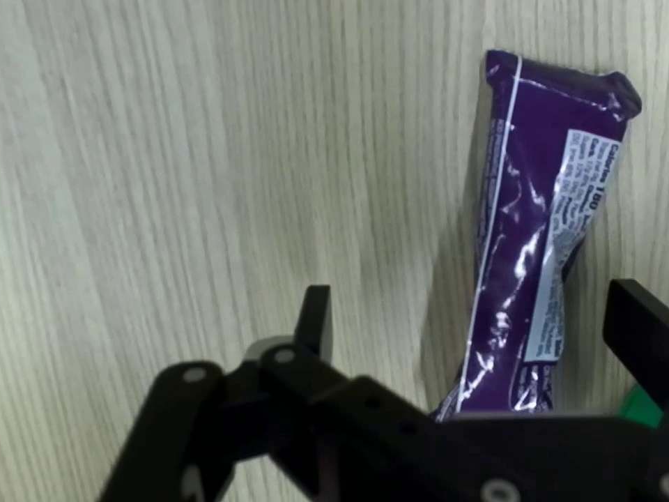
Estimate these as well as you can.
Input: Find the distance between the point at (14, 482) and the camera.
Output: 21.8 centimeters.
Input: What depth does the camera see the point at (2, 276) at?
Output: 19.1 centimeters.
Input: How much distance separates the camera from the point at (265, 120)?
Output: 16.9 centimeters.
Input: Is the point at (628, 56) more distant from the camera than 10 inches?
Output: Nope.
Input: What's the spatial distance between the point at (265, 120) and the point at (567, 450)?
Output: 13.0 centimeters.
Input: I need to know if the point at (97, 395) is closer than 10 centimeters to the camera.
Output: Nope.
